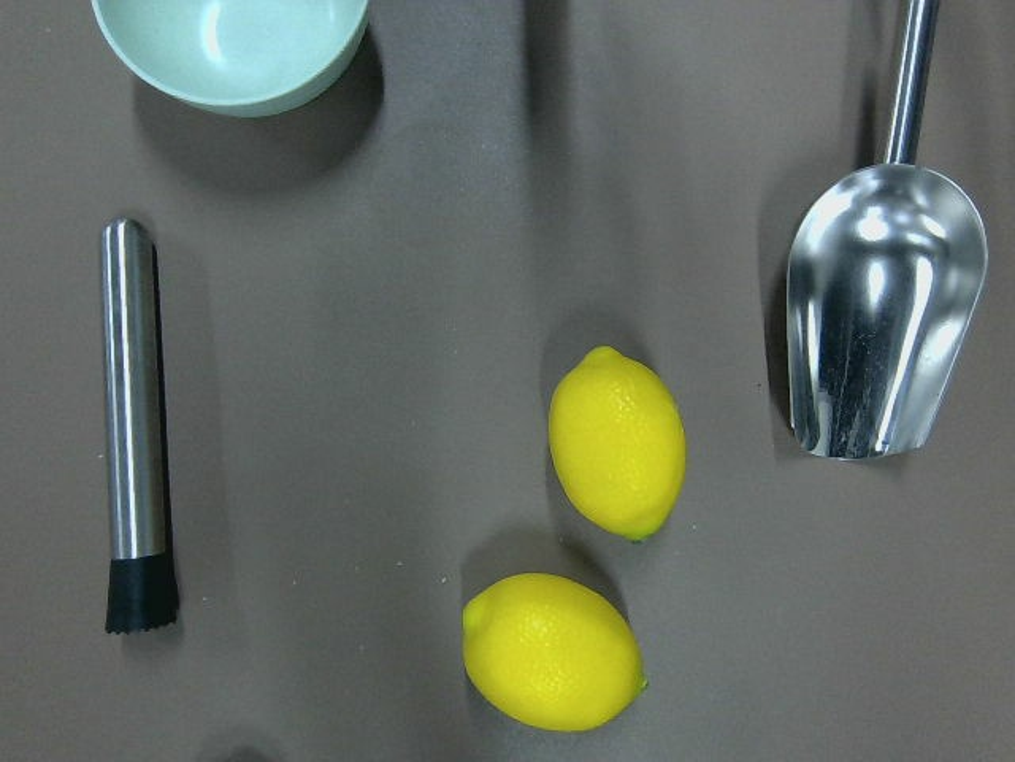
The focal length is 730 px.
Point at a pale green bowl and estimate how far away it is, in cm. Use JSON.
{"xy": [227, 56], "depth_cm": 39.3}
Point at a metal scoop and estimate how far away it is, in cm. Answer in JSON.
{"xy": [885, 273], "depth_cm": 37.0}
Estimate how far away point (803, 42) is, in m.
0.407
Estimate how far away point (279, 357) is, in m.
0.389
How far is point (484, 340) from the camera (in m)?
0.392
